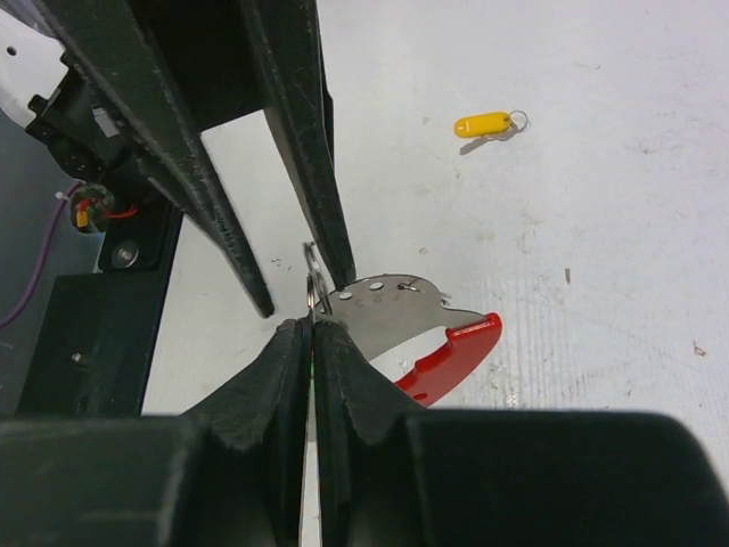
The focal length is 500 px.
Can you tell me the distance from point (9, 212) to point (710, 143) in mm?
703

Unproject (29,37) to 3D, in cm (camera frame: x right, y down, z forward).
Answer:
(-25.8, -18.2, 35.5)

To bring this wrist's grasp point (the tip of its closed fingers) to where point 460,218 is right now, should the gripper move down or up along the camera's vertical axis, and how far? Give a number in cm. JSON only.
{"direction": "up", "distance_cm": 6.4}

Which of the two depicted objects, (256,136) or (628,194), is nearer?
(628,194)

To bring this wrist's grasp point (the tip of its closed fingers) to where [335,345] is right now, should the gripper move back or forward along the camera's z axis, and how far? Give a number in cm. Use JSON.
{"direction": "back", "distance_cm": 3.2}

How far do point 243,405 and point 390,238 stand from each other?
0.352 m

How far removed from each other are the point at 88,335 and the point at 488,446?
500 millimetres

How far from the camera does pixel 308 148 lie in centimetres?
12.7

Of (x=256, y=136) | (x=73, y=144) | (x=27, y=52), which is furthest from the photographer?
(x=256, y=136)

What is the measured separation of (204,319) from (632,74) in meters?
0.429

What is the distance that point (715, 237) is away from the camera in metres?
0.371

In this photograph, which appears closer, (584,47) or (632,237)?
(632,237)

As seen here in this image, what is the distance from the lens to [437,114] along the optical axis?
471 mm

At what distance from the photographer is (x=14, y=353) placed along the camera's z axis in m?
0.461

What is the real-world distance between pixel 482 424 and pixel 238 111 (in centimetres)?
16.3

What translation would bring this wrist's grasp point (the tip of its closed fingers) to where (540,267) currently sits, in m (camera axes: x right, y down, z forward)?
(0.149, -0.023, 0.241)

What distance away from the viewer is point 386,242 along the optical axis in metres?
0.426

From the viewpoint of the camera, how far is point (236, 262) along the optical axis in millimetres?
131

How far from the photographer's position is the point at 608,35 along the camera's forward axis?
465mm

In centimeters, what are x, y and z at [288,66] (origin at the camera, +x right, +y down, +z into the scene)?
(-1.9, -5.1, 12.1)

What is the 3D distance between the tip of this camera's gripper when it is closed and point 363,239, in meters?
0.288

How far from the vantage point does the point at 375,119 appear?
1.592ft

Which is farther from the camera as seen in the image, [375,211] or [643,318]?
[375,211]

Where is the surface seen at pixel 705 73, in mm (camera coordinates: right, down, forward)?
(278, -164, 427)

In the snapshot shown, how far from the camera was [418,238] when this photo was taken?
16.58 inches

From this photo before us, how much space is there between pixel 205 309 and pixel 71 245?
0.194 m

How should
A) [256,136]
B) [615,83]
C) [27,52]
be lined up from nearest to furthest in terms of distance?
[27,52], [615,83], [256,136]
